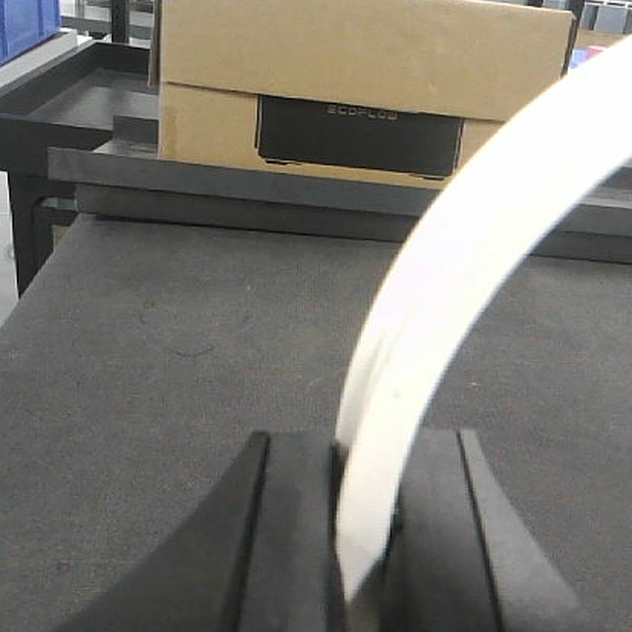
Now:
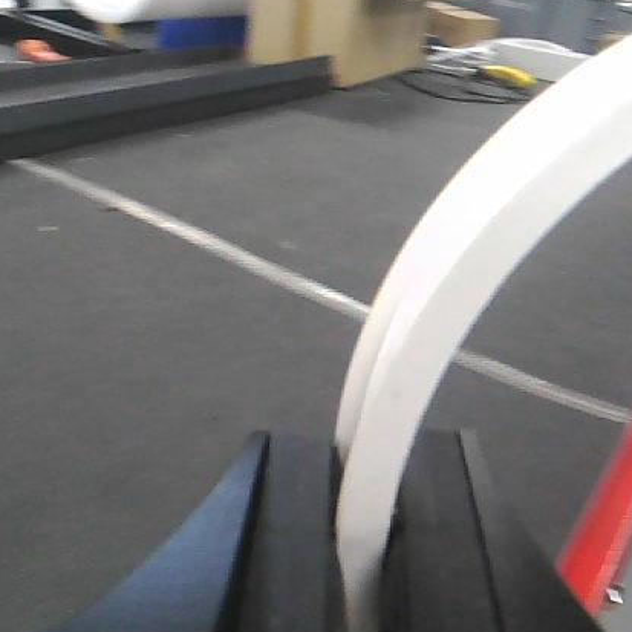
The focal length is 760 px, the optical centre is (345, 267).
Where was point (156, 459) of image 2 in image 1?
[537, 426]
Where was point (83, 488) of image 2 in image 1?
[478, 434]
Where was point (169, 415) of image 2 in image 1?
[543, 392]
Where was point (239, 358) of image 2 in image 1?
[601, 357]
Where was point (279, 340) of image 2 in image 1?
out of view
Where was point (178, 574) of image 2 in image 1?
on the gripper
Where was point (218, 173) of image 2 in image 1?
hidden
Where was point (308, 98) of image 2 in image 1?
out of view
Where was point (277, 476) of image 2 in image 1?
on the gripper
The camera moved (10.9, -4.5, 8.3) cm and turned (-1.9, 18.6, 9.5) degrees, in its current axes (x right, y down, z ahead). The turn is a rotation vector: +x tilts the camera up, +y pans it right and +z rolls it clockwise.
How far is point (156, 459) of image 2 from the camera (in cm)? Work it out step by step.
Same point in image 1: (537, 426)
Lens distortion: small
Corrected for the turn = (537, 426) rotated by (1.9, -18.6, -9.5) degrees = (307, 383)
Disparity in x = 307 - 156 = 151 px
Pixels from centre = 307 - 345 = -38 px
Depth = (focal length × move right - pixels from centre × move ahead) / disparity = (760 × 10.9 - (-38) × 8.3) / 151 = (8284 - (-315.4)) / 151 = 8599.4 / 151 = 56.9 cm
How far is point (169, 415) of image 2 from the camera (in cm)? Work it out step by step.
Same point in image 1: (543, 392)
Lens distortion: small
Corrected for the turn = (543, 392) rotated by (1.9, -18.6, -9.5) degrees = (308, 349)
Disparity in x = 308 - 169 = 139 px
Pixels from centre = 308 - 345 = -37 px
Depth = (focal length × move right - pixels from centre × move ahead) / disparity = (760 × 10.9 - (-37) × 8.3) / 139 = (8284 - (-307.1)) / 139 = 8591.1 / 139 = 61.8 cm
